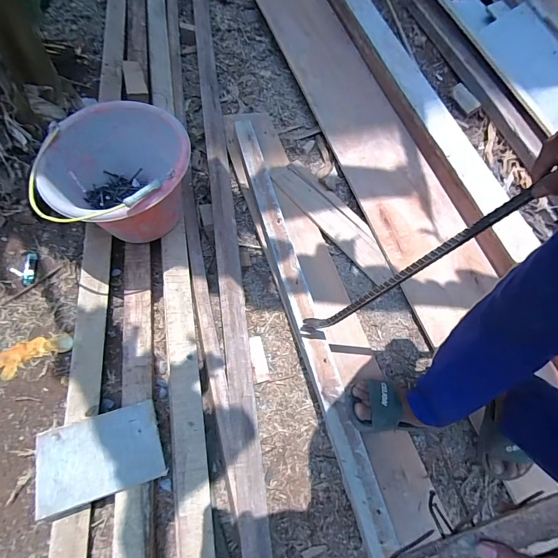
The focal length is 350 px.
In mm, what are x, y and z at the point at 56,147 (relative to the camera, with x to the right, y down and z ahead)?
(-445, -263, 694)

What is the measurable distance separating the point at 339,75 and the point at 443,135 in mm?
417

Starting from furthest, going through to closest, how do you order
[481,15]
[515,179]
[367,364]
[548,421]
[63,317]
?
[481,15]
[515,179]
[367,364]
[63,317]
[548,421]

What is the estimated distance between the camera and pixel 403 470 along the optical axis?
781 millimetres

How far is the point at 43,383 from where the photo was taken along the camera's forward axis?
702 mm

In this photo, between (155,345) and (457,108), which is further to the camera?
(457,108)

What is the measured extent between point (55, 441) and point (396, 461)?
69.5cm

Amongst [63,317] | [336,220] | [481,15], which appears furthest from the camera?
[481,15]

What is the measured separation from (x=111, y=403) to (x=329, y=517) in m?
0.51

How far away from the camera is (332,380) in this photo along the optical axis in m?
0.77

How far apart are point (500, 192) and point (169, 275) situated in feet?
3.65

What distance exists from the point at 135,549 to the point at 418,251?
3.025 ft

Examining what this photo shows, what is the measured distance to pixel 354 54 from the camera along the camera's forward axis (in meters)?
1.24

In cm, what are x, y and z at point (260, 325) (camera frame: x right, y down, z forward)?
(-4.7, 11.6, 87.0)

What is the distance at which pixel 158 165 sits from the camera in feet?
2.79

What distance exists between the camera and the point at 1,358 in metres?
0.71

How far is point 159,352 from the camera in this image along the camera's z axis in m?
0.78

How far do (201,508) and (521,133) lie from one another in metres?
1.48

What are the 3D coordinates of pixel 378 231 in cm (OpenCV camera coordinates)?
(28.7, -13.7, 100.6)

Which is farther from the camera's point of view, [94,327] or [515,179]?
[515,179]

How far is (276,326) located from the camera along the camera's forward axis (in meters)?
0.88

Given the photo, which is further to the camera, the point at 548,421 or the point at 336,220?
the point at 336,220

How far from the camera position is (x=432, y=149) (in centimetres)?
112.6
